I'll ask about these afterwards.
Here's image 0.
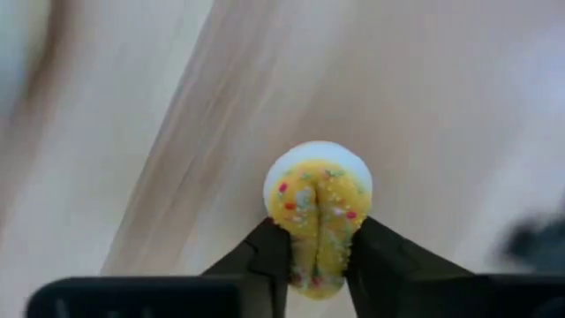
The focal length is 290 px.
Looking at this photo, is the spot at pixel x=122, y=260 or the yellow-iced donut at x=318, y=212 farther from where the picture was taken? spot at pixel x=122, y=260
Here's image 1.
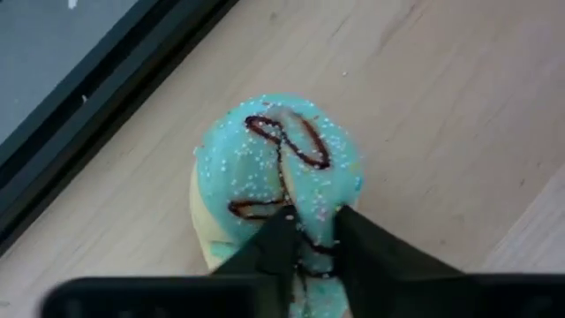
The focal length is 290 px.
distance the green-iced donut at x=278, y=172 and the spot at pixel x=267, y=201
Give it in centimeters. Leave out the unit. 1.0
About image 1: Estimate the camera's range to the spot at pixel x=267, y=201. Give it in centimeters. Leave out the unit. 9.5
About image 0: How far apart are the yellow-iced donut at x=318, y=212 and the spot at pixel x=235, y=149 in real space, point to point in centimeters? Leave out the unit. 5.2
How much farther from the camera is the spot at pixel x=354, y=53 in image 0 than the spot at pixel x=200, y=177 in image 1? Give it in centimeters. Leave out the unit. 2.4
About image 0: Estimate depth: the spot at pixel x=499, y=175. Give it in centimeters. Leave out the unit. 14.6
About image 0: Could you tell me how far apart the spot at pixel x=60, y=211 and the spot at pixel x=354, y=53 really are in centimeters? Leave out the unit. 13.5
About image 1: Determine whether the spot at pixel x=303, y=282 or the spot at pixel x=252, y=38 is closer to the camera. spot at pixel x=303, y=282
